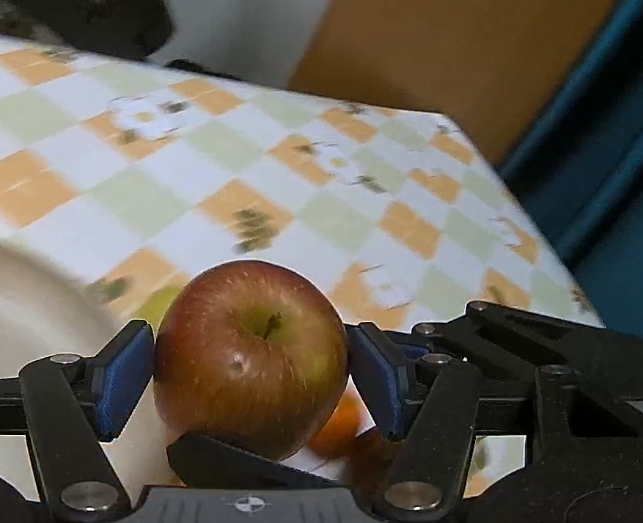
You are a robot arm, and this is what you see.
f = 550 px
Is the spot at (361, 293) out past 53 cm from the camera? No.
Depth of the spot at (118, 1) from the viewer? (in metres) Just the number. 0.918
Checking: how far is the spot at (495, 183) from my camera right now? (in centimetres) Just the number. 63.9
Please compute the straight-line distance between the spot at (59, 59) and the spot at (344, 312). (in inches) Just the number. 12.3
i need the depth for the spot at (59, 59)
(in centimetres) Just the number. 40.3
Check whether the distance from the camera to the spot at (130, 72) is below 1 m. Yes.
